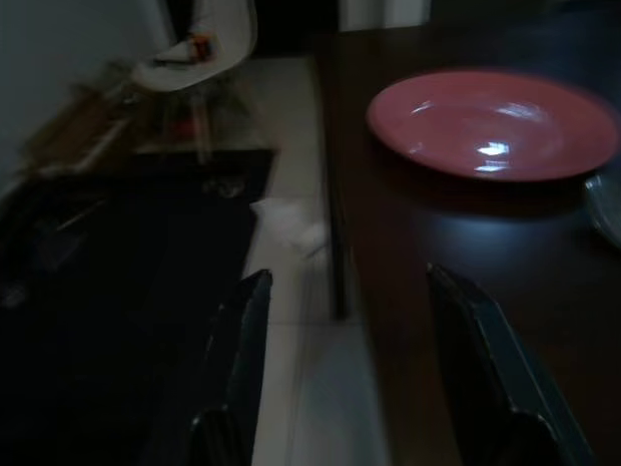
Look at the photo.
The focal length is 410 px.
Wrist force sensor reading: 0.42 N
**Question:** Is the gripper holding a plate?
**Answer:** No, it isn't.

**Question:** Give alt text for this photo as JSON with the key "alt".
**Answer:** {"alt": "Dim, blurry view past two dark gripper fingers of a pink plate on a dark table, with a chair in the background"}

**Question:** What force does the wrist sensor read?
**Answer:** 0.42 N

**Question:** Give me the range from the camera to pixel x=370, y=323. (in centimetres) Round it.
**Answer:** 24cm

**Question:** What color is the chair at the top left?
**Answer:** White

